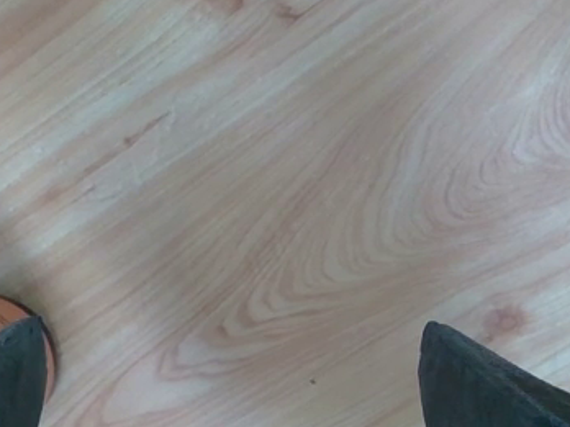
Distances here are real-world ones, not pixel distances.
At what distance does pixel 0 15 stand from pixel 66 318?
120 millimetres

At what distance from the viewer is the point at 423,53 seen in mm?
269

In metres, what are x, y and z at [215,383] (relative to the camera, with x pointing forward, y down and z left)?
(0.276, 0.067, 0.028)

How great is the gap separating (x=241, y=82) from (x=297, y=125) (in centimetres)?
2.6

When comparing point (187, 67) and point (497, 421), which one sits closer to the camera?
point (497, 421)

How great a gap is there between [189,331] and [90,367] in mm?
43

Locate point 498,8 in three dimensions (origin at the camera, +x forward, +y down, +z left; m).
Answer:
(0.268, -0.074, -0.077)

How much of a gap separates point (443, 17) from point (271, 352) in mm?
141

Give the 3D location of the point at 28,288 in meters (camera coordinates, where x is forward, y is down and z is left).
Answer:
(0.275, 0.030, 0.103)

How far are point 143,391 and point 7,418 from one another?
163 millimetres

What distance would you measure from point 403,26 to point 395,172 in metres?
0.05

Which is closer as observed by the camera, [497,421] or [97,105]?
[497,421]

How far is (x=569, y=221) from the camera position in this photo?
0.27 m

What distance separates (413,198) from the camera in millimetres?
271

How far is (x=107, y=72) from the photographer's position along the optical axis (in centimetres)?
27.0

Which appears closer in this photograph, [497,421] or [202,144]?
[497,421]

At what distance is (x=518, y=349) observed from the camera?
0.27 m

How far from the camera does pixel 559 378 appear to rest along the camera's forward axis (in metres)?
0.27

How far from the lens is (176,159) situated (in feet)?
0.89

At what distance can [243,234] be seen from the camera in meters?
0.27

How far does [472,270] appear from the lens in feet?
0.89
